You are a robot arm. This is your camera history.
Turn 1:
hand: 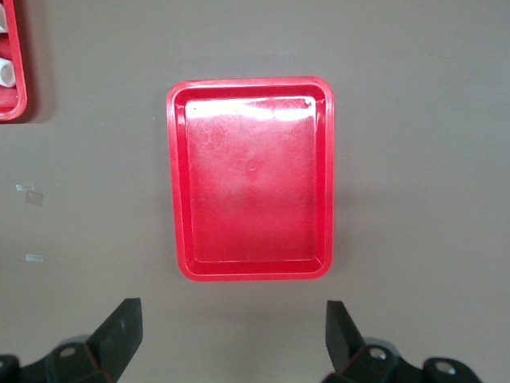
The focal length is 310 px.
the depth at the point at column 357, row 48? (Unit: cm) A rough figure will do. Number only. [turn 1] 50
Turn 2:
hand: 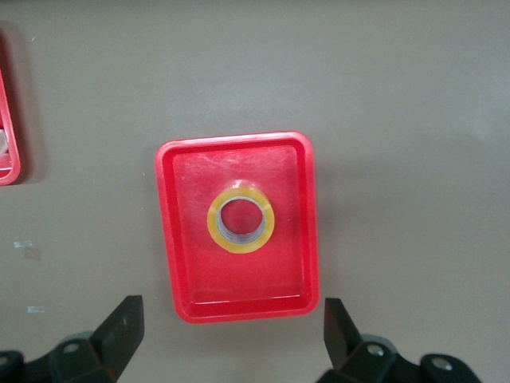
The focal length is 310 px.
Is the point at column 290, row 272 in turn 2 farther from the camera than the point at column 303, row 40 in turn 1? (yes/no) Yes.
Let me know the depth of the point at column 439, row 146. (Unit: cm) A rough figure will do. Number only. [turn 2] 55
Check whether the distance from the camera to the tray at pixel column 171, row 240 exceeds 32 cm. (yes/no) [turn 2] Yes.
